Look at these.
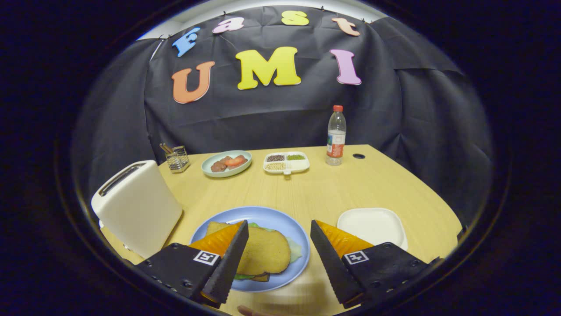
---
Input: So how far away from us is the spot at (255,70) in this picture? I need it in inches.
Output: I'd estimate 25 in.
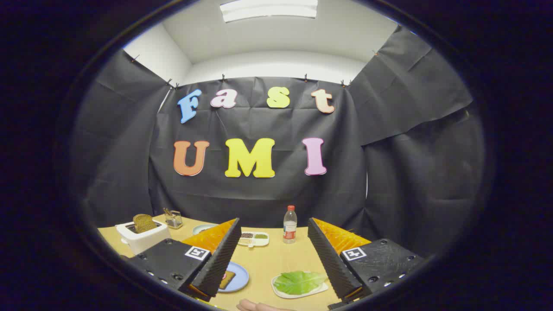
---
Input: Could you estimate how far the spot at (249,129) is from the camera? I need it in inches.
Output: That's 39 in.
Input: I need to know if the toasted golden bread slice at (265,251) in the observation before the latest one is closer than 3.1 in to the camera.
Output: No.
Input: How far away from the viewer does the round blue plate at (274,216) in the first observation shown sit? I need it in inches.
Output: The camera is 10 in from the round blue plate at (274,216) in the first observation shown.
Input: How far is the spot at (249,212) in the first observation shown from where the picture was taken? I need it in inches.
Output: It's 11 in away.
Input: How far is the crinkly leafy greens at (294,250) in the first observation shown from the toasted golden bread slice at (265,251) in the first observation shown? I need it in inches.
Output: roughly 2 in
